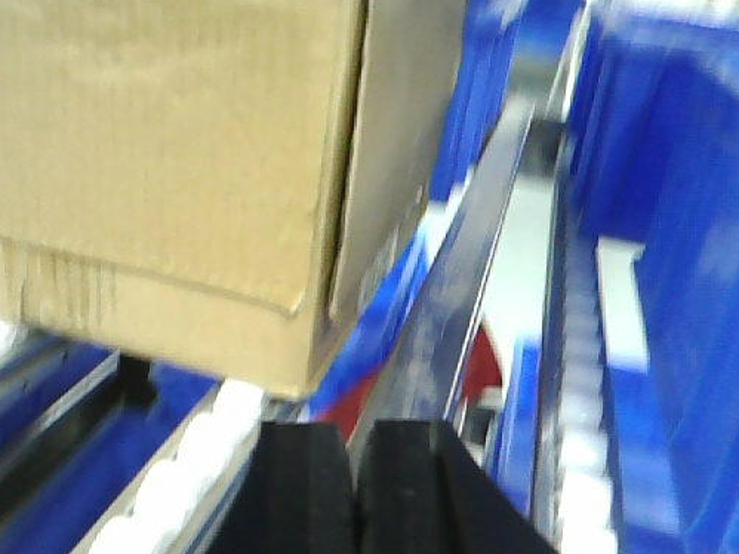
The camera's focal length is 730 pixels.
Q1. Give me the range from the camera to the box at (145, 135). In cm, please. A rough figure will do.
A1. 32

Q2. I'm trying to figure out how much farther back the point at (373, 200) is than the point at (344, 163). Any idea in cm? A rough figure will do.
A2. 6

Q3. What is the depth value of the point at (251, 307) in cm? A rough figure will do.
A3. 35

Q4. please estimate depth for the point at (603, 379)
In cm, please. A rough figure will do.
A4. 43

